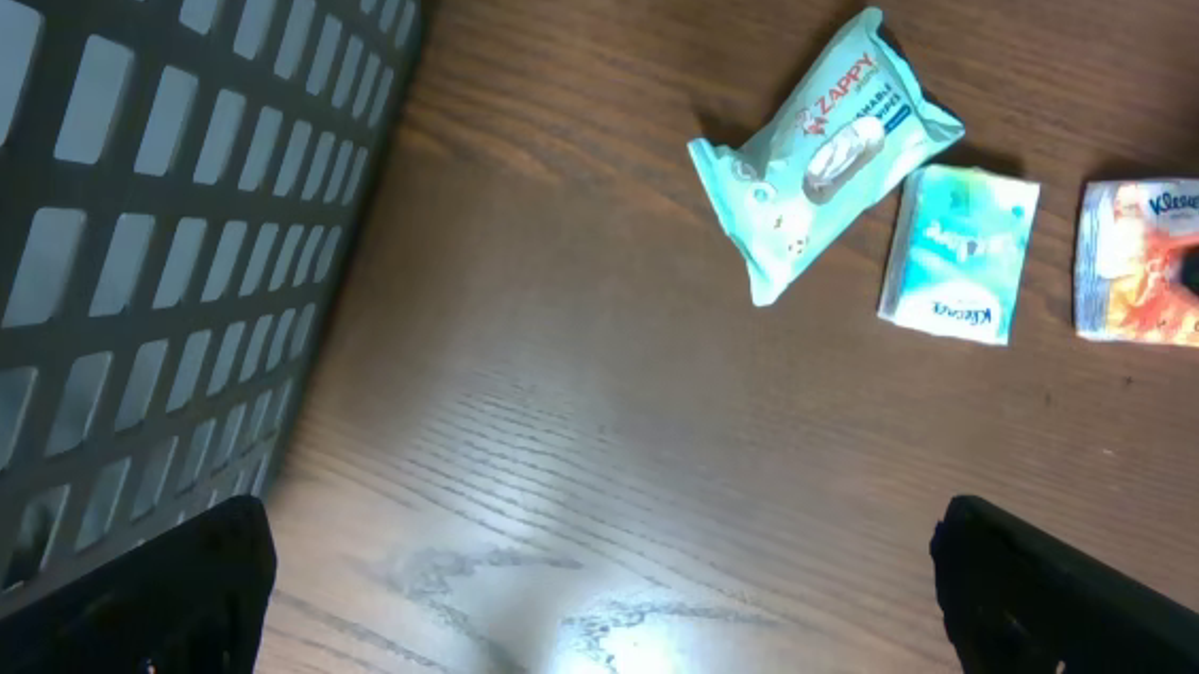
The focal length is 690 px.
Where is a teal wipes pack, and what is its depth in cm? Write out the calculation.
Location: (857, 130)
Edge pixels: (722, 228), (917, 80)
Apparent span = sqrt((917 - 722)^2 + (228 - 80)^2) = 245 px
Actual span: about 10.5 cm
Depth = focal length * actual span / apparent span = 690 * 10.5 / 245 = 29.6 cm
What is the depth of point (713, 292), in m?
0.34
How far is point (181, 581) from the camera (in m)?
0.08
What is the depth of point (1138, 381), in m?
0.33
